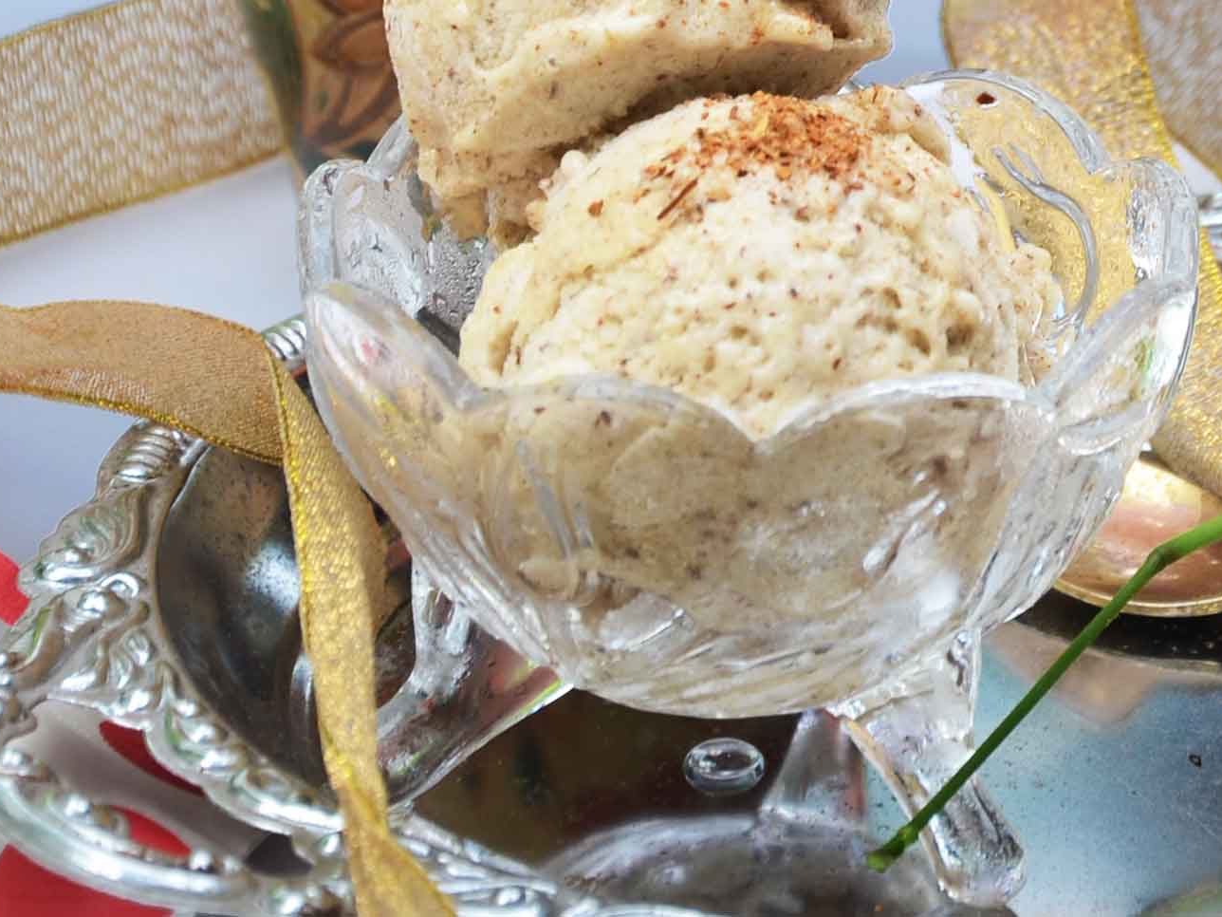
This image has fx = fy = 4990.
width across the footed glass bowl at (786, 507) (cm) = 10.0
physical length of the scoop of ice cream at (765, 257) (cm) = 6.7
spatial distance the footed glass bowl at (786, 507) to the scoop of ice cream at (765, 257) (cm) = 3.1
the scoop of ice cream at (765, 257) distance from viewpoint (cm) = 61.3
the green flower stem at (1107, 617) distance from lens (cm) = 62.8
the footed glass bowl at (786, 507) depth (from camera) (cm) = 60.3
